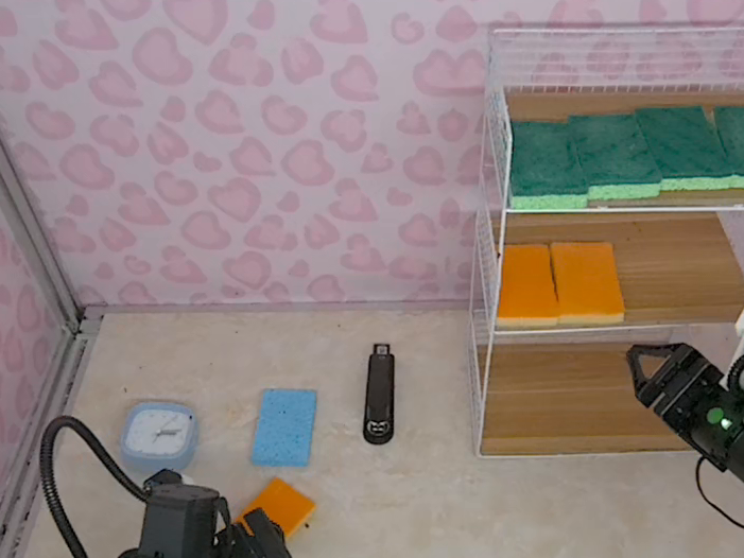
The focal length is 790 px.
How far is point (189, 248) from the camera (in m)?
1.180
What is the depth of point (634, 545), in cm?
97.1
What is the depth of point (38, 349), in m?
1.194
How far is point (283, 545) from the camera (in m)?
0.793
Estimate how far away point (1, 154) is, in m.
1.029
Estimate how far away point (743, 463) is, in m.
0.647
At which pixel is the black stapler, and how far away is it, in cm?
(380, 397), 108.2 cm
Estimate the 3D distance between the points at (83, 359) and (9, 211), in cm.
23.5
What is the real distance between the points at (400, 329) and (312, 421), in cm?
21.8
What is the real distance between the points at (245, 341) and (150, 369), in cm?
14.4
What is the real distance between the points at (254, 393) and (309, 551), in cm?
25.9
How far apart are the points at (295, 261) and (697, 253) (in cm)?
57.8
